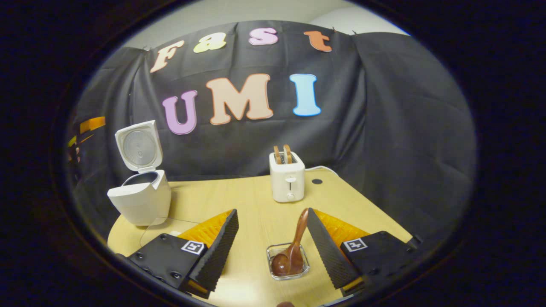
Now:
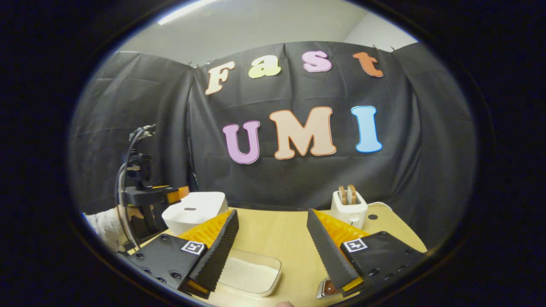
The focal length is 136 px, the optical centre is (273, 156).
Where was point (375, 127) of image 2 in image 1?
[314, 93]
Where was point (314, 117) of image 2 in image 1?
[250, 82]
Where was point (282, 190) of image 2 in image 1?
[220, 158]
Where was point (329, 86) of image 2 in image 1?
[271, 57]
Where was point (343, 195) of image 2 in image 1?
[278, 154]
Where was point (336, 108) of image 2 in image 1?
[274, 76]
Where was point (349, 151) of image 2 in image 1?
[286, 114]
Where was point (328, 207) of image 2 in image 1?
[268, 171]
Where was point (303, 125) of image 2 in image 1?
[238, 91]
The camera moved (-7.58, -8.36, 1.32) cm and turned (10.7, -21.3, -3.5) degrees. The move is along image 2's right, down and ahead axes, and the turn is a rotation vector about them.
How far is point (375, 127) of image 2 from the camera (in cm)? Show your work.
Match in image 1: (314, 93)
Lens distortion: too large to triangulate
Depth by eye ≈ 63.6 cm
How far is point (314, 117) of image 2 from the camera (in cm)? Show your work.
Match in image 1: (250, 82)
Lens distortion: too large to triangulate
Depth by eye ≈ 73.3 cm
